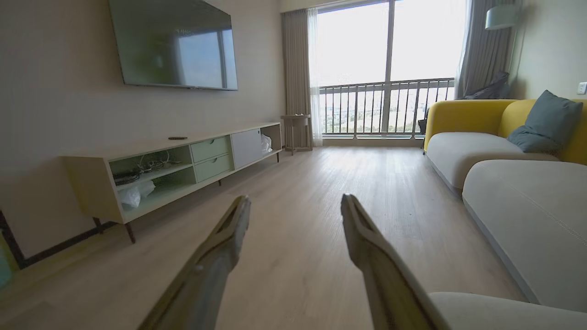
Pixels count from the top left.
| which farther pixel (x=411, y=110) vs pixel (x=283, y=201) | Pixel (x=411, y=110) |
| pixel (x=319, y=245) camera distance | 112 cm |
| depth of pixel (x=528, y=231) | 72 cm |
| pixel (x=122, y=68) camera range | 135 cm |
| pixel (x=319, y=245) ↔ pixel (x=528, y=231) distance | 78 cm |
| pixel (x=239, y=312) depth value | 78 cm |
